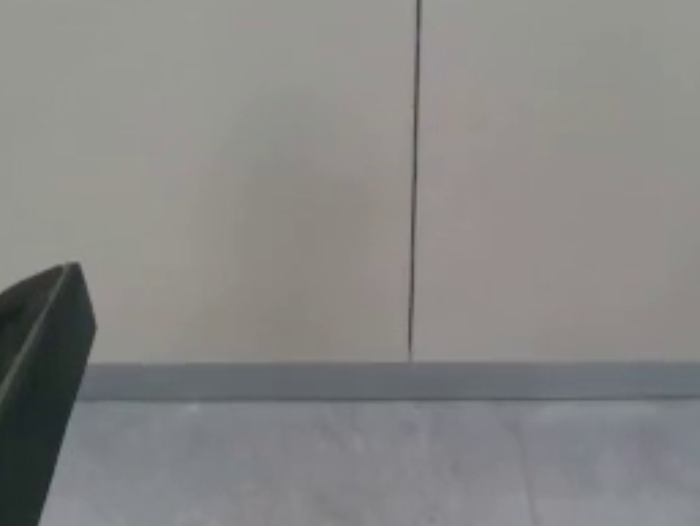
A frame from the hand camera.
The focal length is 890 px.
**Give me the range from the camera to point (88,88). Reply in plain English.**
Looking through the camera, point (88,88) is about 72.8 centimeters away.

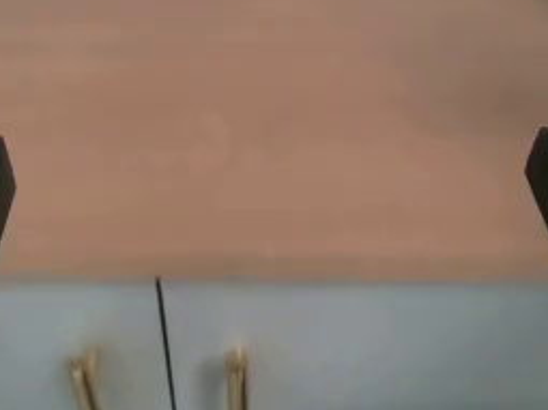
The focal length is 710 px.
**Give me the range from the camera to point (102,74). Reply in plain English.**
Looking through the camera, point (102,74) is about 39.6 centimeters away.

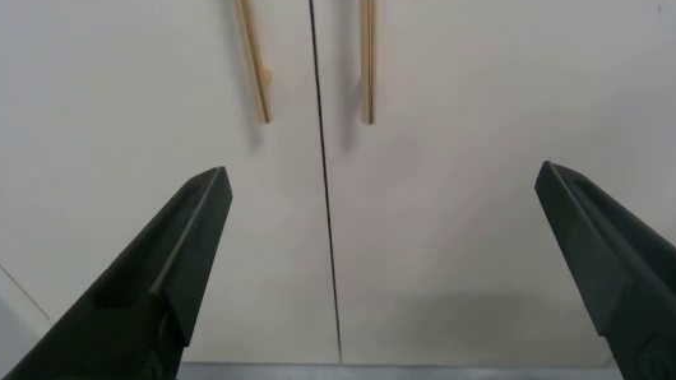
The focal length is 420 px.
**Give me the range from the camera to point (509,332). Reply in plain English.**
Looking through the camera, point (509,332) is about 57.5 centimeters away.

